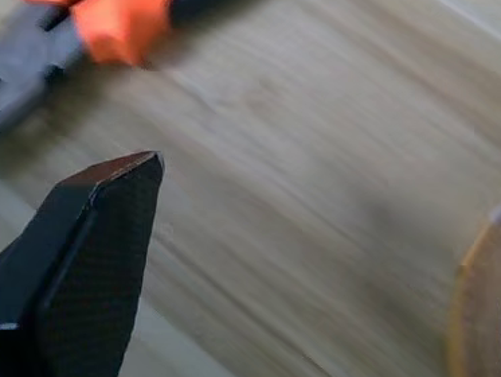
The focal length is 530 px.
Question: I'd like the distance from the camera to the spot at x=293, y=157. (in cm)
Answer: Depth: 16 cm.

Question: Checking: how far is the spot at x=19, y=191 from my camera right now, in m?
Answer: Looks like 0.16 m.

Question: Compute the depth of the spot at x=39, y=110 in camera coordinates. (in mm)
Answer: 161 mm from the camera.

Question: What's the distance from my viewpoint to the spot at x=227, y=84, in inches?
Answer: Its depth is about 7 in.

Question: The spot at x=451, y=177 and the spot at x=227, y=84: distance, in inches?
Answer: The distance is about 3 in.

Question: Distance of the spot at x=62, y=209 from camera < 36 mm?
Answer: no

